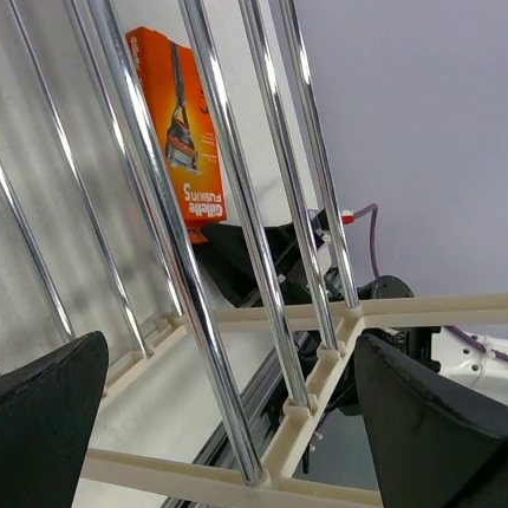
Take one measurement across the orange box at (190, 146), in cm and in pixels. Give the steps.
True size ≈ 18.3 cm
Edge pixels: (155, 32), (214, 221)
Apparent size = sqrt((214 - 155)^2 + (221 - 32)^2) = 198 px
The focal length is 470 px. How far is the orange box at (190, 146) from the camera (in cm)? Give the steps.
Depth = focal length * true size / apparent size = 470 * 18.3 / 198 = 43.4 cm
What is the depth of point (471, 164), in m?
0.751
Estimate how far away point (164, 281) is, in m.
0.449
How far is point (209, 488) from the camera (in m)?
0.193
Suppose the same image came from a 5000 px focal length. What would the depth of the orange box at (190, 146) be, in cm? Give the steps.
Depth = focal length * true size / apparent size = 5000 * 18.3 / 198 = 462.1 cm
